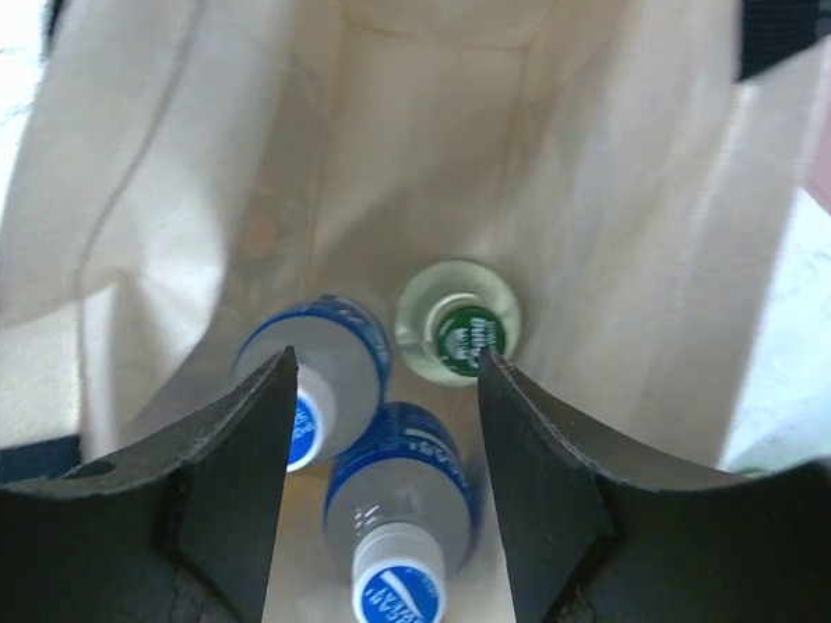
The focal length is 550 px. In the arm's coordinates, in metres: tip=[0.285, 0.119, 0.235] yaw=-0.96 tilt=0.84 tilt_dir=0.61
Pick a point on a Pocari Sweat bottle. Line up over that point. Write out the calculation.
Pocari Sweat bottle: at (400, 514)
Where the gripper would land: (388, 326)
Gap right in the image ≈ 0.004 m
Gap up in the image ≈ -0.065 m
Image right, in the arm's axes = (cos(yaw), sin(yaw)) = (cos(-0.96), sin(-0.96)) = (0.574, -0.819)
Image up, in the arm's axes = (-sin(yaw), cos(yaw)) = (0.819, 0.574)
Move = gap right × image right + gap up × image up = 0.004 × (0.574, -0.819) + (-0.065) × (0.819, 0.574) = (-0.051, -0.041) m
New position = tip + move = (0.285, 0.119) + (-0.051, -0.041) = (0.234, 0.078) m
Length of the move = √((-0.051)² + (-0.041)²) = 0.065 m
Lined up already (within 0.02 m)? 0.065 ≥ 0.02, so no
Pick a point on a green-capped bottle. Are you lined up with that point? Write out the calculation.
Green-capped bottle: at (456, 309)
Where the gripper would land: (388, 326)
Gap right in the image ≈ 0.025 m
Gap up in the image ≈ 0.012 m
Image right, in the arm's axes = (cos(yaw), sin(yaw)) = (cos(-0.96), sin(-0.96)) = (0.574, -0.819)
Image up, in the arm's axes = (-sin(yaw), cos(yaw)) = (0.819, 0.574)
Move = gap right × image right + gap up × image up = 0.025 × (0.574, -0.819) + 0.012 × (0.819, 0.574) = (0.024, -0.014) m
New position = tip + move = (0.285, 0.119) + (0.024, -0.014) = (0.309, 0.105) m
Length of the move = √(0.024² + (-0.014)²) = 0.028 m
Lined up (within 0.02 m)? 0.028 ≥ 0.02, so no
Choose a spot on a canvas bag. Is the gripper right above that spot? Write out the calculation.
Canvas bag: at (415, 64)
Where the gripper would land: (388, 326)
Gap right in the image ≈ 0.018 m
Gap up in the image ≈ 0.162 m
Image right, in the arm's axes = (cos(yaw), sin(yaw)) = (cos(-0.96), sin(-0.96)) = (0.574, -0.819)
Image up, in the arm's axes = (-sin(yaw), cos(yaw)) = (0.819, 0.574)
Move = gap right × image right + gap up × image up = 0.018 × (0.574, -0.819) + 0.162 × (0.819, 0.574) = (0.143, 0.078) m
New position = tip + move = (0.285, 0.119) + (0.143, 0.078) = (0.428, 0.197) m
Length of the move = √(0.143² + 0.078²) = 0.163 m
Lined up (within 0.02 m)? 0.163 ≥ 0.02, so no
